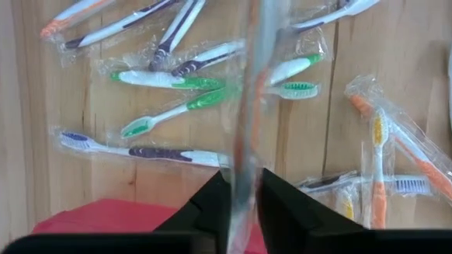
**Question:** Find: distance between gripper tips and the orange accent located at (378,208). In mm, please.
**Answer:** 178 mm.

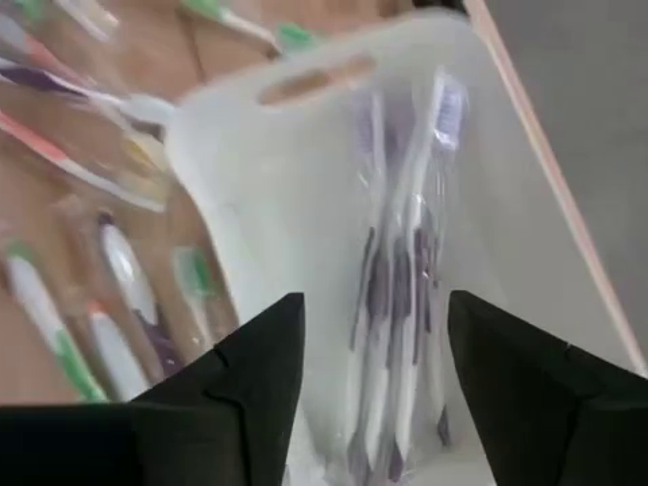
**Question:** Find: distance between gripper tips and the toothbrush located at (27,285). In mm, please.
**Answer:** 219 mm.

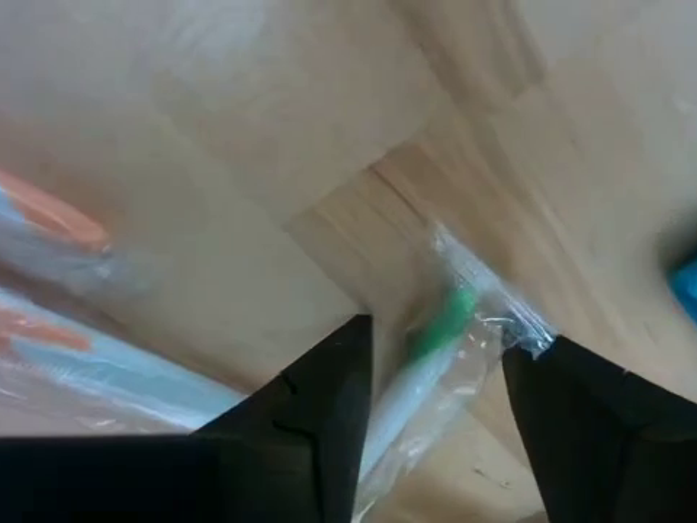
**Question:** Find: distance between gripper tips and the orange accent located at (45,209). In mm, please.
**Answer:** 83 mm.

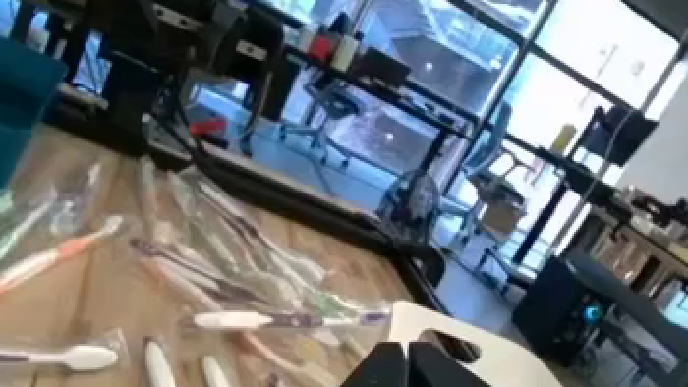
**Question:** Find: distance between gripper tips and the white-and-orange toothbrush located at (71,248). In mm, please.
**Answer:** 400 mm.

